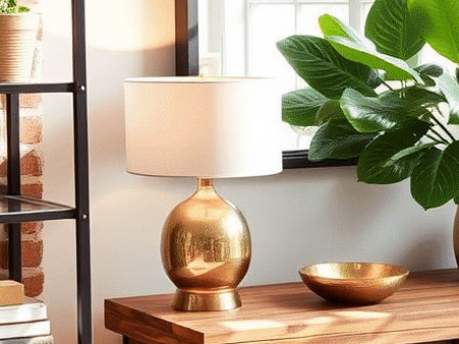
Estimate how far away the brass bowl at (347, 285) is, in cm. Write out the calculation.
Opposite edges: (299, 276), (408, 276)
Actual span ~ 24.2 cm
Span in pixels = 408 - 299 = 109 px
Focal length ~ 1500 px
Depth = focal length * actual span / span in pixels = 1500 * 24.2 / 109 = 333.0 cm
